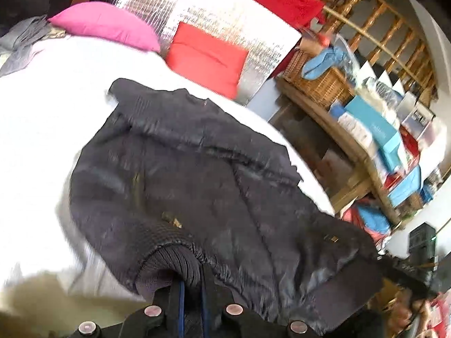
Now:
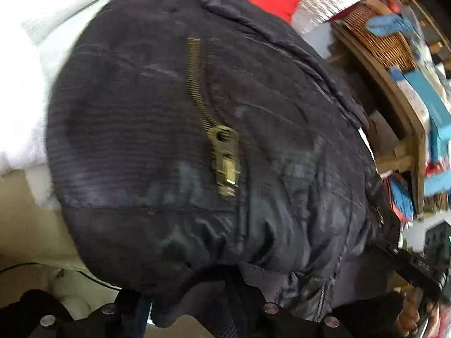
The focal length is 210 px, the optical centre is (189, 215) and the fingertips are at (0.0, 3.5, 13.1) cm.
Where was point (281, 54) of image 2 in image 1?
[207, 155]
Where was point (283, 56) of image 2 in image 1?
[209, 157]
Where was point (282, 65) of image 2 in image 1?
[205, 169]
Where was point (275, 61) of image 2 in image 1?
[199, 168]
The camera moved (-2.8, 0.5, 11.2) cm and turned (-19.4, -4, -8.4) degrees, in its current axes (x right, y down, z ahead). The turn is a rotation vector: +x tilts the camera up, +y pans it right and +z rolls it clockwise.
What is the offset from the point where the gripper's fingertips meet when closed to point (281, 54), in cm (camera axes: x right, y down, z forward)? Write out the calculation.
Match in image 1: (207, 155)
Lens distortion: too large to triangulate
Depth ≈ 18.2 cm
Right of the camera ≈ 11.3 cm
Down from the camera ≈ -19.9 cm
Offset = (right, down, depth) - fingertips = (11.3, -19.9, 18.2) - (0.0, 3.5, 13.1) = (11.3, -23.4, 5.1) cm
Between the fingers? no
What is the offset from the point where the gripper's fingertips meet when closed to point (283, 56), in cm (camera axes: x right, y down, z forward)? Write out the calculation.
Match in image 1: (209, 157)
Lens distortion: too large to triangulate
Depth ≈ 18.3 cm
Right of the camera ≈ 11.6 cm
Down from the camera ≈ -19.7 cm
Offset = (right, down, depth) - fingertips = (11.6, -19.7, 18.3) - (0.0, 3.5, 13.1) = (11.6, -23.2, 5.2) cm
Between the fingers? no
